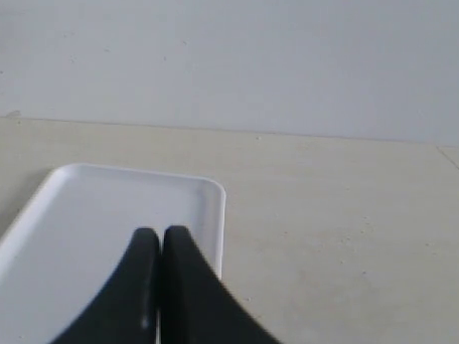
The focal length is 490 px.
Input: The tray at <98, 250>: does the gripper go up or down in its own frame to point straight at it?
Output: down
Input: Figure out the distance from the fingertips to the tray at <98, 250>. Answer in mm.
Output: 347 mm
